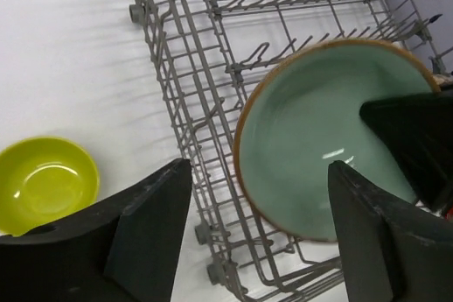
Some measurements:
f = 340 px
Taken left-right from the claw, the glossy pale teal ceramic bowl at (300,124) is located 22 millimetres right.
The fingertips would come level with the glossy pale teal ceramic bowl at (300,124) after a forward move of 52 millimetres.
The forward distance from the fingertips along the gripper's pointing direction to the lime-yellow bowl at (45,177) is 132 millimetres.
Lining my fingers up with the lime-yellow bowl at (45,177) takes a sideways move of 270 millimetres left.
